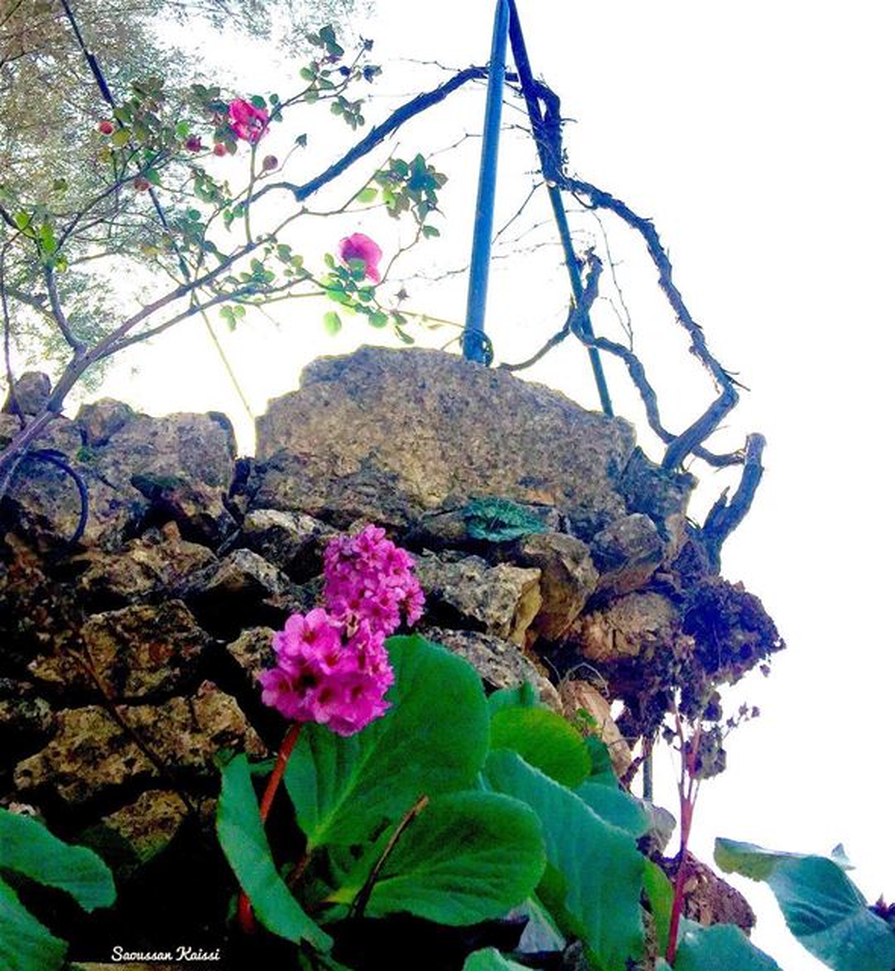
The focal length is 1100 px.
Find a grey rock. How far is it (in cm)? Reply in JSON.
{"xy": [430, 442], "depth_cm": 171.6}
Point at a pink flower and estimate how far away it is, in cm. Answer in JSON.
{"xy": [345, 636], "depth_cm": 77.8}
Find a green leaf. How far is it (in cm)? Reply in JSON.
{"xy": [457, 862], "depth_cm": 75.4}
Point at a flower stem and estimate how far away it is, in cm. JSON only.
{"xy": [266, 812], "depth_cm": 75.5}
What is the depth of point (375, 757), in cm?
81.0
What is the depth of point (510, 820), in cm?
74.8
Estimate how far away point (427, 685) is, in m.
0.83
